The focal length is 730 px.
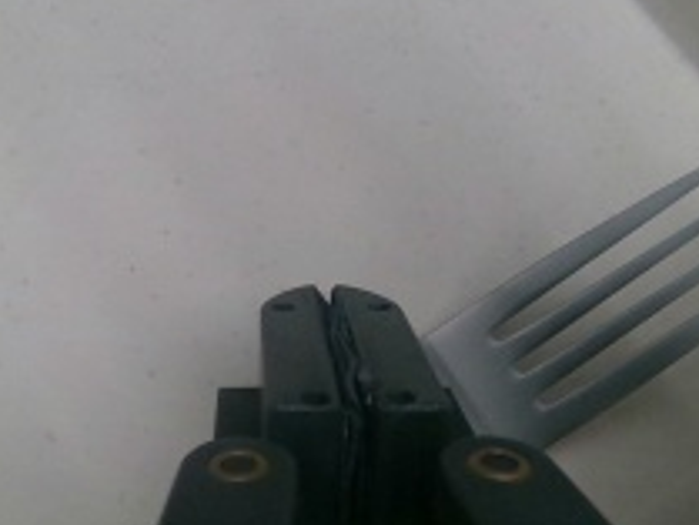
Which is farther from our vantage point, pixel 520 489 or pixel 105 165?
pixel 105 165

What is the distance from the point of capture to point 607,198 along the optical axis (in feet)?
0.428

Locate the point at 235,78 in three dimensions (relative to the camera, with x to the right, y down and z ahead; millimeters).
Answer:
(-21, -33, 129)

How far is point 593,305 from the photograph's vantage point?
0.122 m

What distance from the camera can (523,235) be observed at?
126mm

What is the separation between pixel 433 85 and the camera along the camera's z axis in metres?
0.134

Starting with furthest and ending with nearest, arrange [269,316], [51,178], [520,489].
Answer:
[51,178] → [269,316] → [520,489]

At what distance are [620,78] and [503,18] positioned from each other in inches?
0.92

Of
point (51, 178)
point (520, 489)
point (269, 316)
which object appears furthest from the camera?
point (51, 178)

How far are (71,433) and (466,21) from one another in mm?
100

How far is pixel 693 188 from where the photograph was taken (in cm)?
13.1

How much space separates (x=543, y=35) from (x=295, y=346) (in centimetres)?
8.5

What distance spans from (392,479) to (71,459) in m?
0.057

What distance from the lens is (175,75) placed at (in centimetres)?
12.8

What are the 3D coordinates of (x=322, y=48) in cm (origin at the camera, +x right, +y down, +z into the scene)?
(-0.5, -3.8, 13.4)

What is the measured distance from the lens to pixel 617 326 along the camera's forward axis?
12.1 cm

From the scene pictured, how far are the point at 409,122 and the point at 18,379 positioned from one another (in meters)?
0.079

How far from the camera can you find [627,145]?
0.440 ft

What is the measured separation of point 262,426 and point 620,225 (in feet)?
0.254

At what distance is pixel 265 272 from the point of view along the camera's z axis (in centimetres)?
11.9

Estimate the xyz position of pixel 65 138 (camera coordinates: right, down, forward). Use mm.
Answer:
(-49, -21, 122)

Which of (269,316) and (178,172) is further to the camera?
(178,172)

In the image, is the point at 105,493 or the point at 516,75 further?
the point at 516,75
